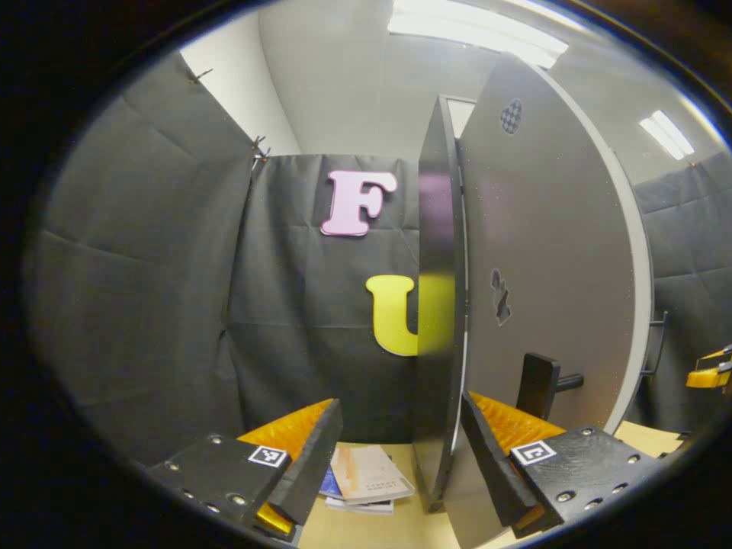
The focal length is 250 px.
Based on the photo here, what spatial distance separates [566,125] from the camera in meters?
0.113

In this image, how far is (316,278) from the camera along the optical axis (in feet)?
2.706

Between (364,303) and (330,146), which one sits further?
(330,146)

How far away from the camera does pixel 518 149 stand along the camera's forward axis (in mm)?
201

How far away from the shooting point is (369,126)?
1847 millimetres

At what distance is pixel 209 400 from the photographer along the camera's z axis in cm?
53.6

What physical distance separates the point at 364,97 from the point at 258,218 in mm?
1608

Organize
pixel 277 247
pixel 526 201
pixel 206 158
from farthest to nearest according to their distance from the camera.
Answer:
pixel 277 247
pixel 206 158
pixel 526 201

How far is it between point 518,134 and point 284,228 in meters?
0.816

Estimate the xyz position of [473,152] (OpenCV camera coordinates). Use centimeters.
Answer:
(16.6, -22.6, 31.8)

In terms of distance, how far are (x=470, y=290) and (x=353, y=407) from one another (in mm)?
679

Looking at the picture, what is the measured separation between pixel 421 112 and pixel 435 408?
224.2cm

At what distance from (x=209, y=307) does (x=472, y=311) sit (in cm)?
73.1

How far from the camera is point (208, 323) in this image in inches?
25.02

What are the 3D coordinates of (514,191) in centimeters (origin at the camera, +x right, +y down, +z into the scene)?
(16.5, -11.0, 22.4)

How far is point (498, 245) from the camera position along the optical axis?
269 millimetres

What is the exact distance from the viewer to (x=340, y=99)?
5.066 ft

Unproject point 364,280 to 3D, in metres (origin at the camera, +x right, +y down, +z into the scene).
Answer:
(-0.007, 0.025, 0.827)

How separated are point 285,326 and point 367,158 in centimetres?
83.9

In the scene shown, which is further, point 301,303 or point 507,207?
point 301,303

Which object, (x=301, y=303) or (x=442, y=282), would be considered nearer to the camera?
(x=442, y=282)

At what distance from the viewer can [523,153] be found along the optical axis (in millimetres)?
192

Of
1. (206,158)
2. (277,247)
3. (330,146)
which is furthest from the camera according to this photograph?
(330,146)
